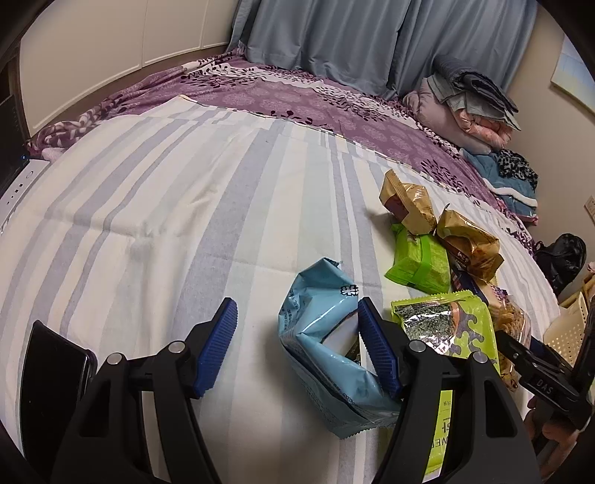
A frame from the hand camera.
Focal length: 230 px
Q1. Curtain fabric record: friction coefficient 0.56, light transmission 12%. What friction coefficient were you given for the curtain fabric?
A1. The curtain fabric's friction coefficient is 0.56.

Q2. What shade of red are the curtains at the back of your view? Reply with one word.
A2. Blue-grey

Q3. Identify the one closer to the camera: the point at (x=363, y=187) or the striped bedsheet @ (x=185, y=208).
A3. striped bedsheet @ (x=185, y=208)

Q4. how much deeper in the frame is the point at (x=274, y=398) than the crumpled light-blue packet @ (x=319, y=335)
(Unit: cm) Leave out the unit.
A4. 2.9

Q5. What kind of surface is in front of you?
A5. It is a bed covered with a light striped sheet.

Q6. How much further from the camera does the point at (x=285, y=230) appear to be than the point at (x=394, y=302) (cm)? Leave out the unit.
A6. 4.6

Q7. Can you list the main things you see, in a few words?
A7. Crumpled packets, striped sheet, purple patterned cover, folded cloths

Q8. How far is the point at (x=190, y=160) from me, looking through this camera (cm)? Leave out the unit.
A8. 24.5

